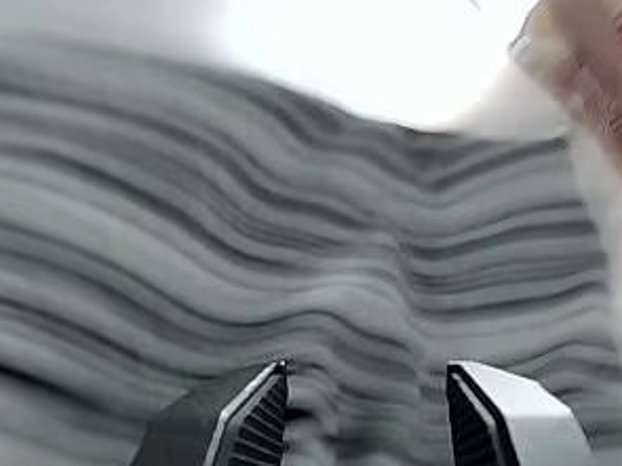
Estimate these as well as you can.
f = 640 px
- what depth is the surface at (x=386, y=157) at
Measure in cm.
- around 23.7 centimeters
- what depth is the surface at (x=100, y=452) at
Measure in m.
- around 0.105 meters
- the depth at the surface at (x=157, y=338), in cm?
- around 12.9 centimeters
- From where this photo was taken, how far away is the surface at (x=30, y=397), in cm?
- around 10.6 centimeters
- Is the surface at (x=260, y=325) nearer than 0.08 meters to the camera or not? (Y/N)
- N
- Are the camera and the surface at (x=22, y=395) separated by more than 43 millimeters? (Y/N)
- Y
